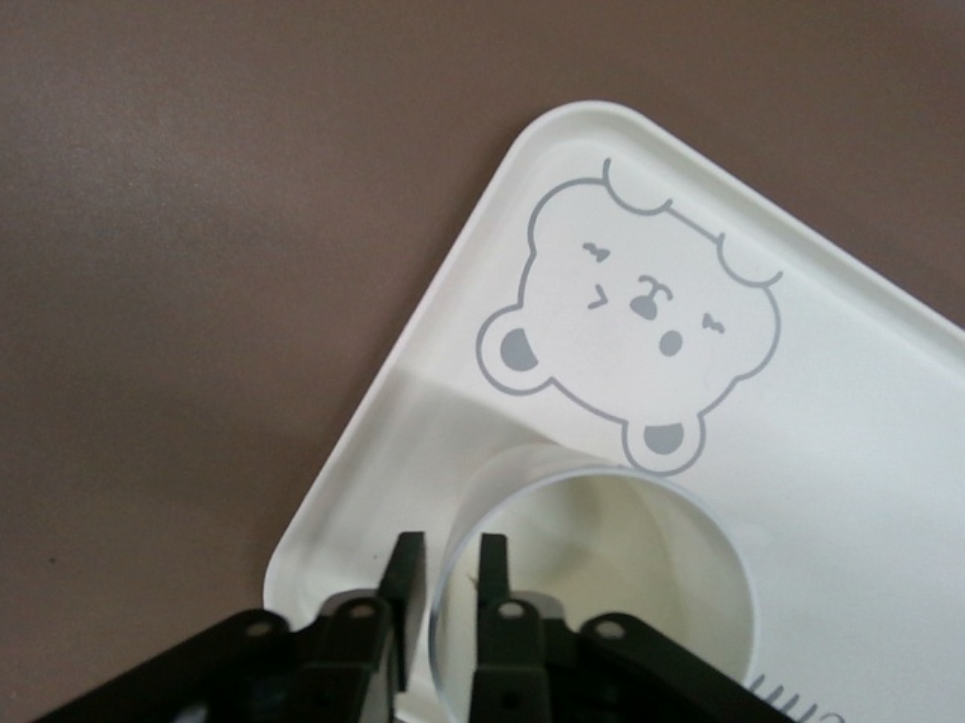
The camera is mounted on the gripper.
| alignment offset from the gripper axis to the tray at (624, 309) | right by 6.0 cm, then up by 7.9 cm |
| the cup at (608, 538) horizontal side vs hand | right |
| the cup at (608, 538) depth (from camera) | 20.5 cm |
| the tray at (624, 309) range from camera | 21.2 cm |
